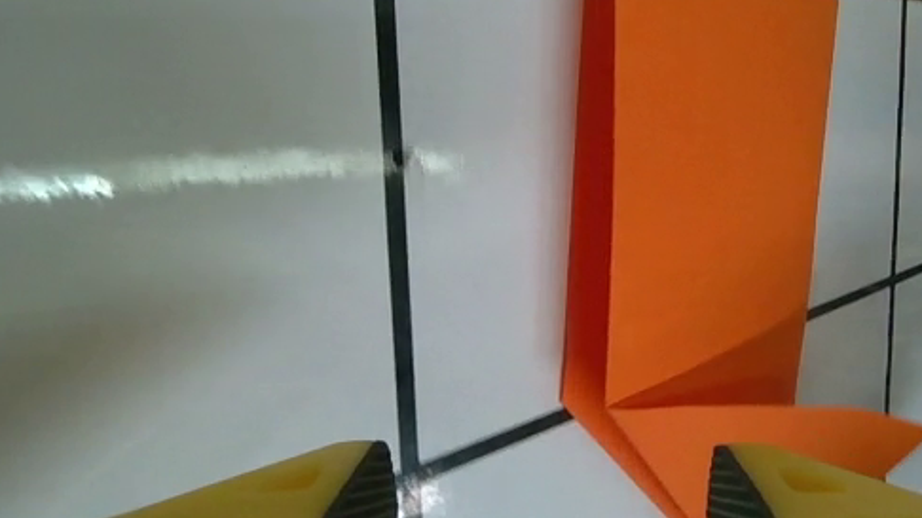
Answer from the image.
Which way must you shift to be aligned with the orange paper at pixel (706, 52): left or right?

With the gripper as reference, the orange paper at pixel (706, 52) sits to the right.

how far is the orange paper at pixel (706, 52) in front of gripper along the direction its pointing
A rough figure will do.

In the gripper's forward direction, the gap from the tips to the orange paper at pixel (706, 52) measures 11 cm.

